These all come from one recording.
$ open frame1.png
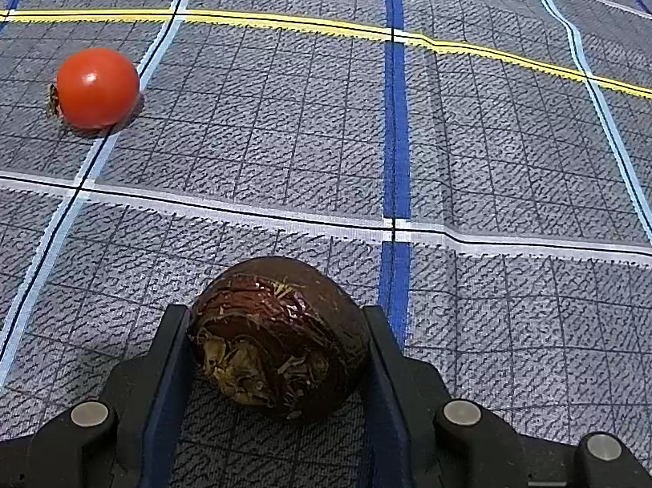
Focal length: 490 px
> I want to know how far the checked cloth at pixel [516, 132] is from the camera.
175 mm
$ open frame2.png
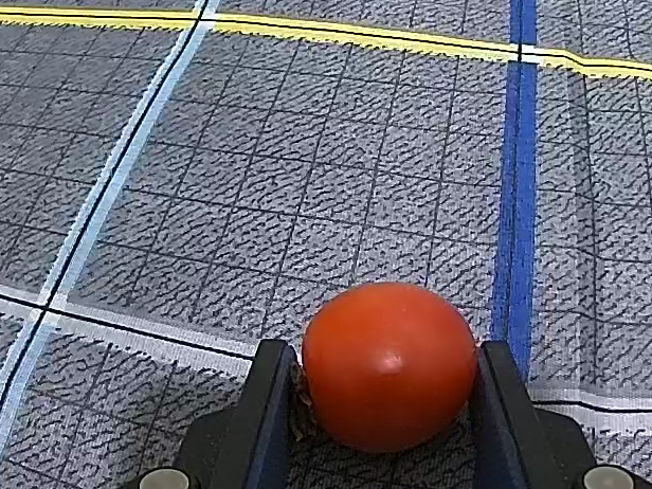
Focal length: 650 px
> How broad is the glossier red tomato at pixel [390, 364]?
29 mm
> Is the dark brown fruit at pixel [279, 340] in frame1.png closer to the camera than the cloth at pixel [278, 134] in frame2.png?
yes
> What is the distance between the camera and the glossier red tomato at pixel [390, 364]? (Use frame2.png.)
101 mm
